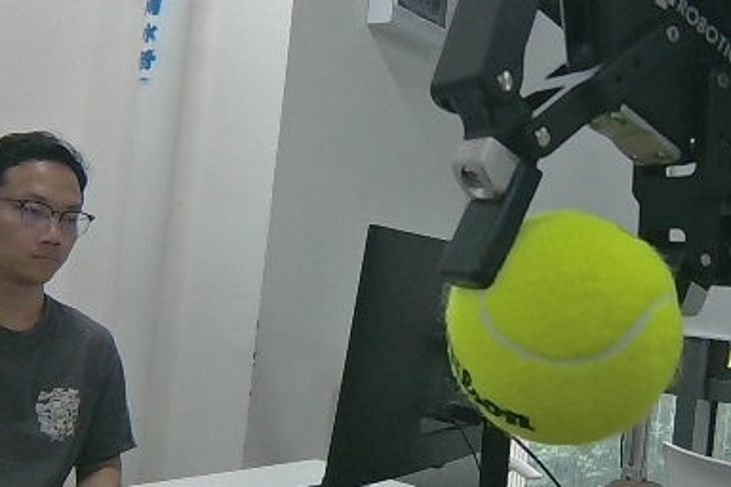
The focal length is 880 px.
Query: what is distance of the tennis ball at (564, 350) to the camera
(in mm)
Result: Roughly 235 millimeters
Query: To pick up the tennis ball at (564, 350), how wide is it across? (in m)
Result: Roughly 0.066 meters
